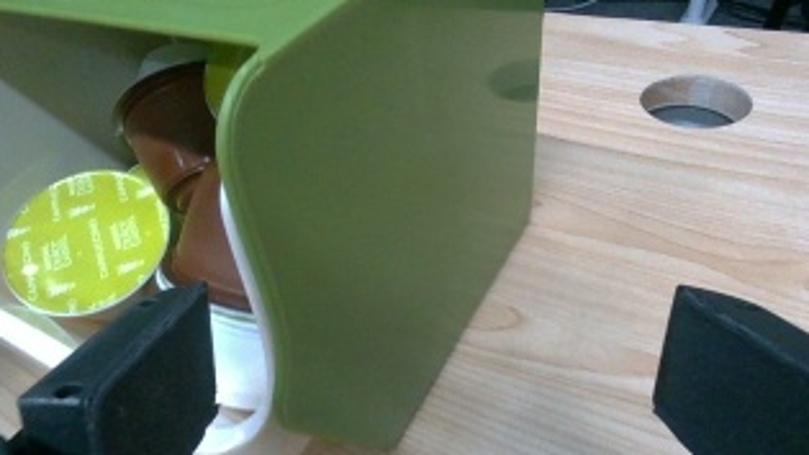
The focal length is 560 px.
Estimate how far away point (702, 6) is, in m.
1.488
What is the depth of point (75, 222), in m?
0.176
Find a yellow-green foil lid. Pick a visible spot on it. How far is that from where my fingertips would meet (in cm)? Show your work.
Where the fingertips would meet: at (422, 333), depth ~ 11.2 cm
Yellow-green foil lid: at (86, 237), depth ~ 17.4 cm
Ahead = object depth - fingertip depth = 17.4 - 11.2 = 6.2 cm
Right of the fingertips ~ -10.1 cm
Down from the fingertips ~ -2.5 cm
Distance = sqrt(ahead**2 + right**2 + down**2) = sqrt(6.2**2 + (-10.1)**2 + (-2.5)**2) = 12.1 cm
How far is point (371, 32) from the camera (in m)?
0.097
